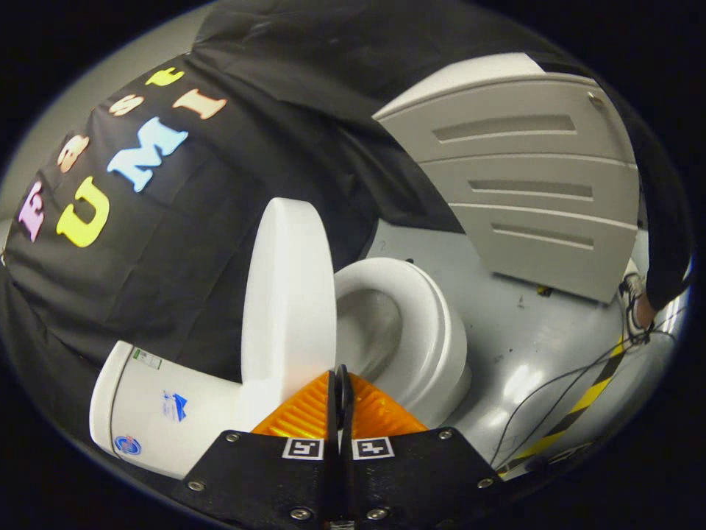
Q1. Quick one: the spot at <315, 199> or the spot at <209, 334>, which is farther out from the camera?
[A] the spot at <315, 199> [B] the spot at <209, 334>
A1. [A]

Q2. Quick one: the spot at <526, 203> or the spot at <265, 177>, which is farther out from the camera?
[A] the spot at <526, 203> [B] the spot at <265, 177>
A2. [B]

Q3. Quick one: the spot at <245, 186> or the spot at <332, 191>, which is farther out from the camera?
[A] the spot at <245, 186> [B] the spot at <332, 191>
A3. [B]

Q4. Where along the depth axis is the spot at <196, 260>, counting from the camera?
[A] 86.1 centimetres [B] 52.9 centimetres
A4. [A]

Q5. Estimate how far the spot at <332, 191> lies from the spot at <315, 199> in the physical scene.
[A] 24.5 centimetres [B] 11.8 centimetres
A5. [B]

